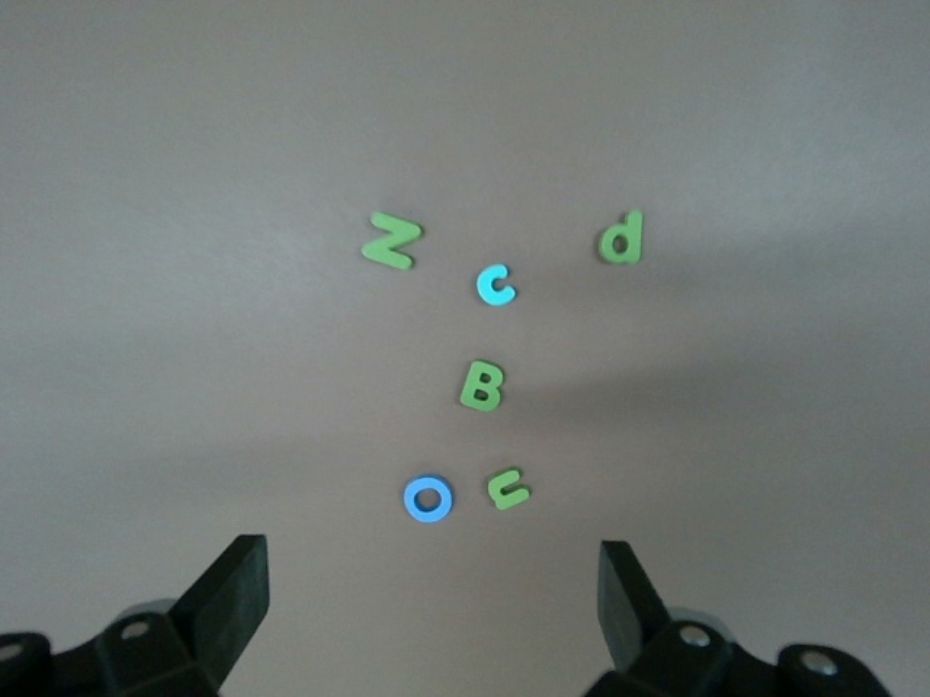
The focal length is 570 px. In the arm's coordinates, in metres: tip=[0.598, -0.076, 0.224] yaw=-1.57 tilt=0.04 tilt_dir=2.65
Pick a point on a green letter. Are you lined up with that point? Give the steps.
Green letter: at (486, 378)
Spot straight below the gripper: (460, 408)
Gap right in the picture ≈ 0.018 m
Gap up in the picture ≈ 0.020 m
Picture right, in the arm's axes = (cos(yaw), sin(yaw)) = (cos(-1.57), sin(-1.57)) = (0.001, -1.000)
Picture up, in the arm's axes = (-sin(yaw), cos(yaw)) = (1.000, 0.001)
Move = gap right × picture right + gap up × picture up = 0.018 × (0.001, -1.000) + 0.020 × (1.000, 0.001) = (0.020, -0.018) m
New position = tip + move = (0.598, -0.076) + (0.020, -0.018) = (0.618, -0.094) m
Length of the move = √(0.020² + (-0.018)²) = 0.027 m
Lined up (within 0.02 m)? 0.027 ≥ 0.02, so no
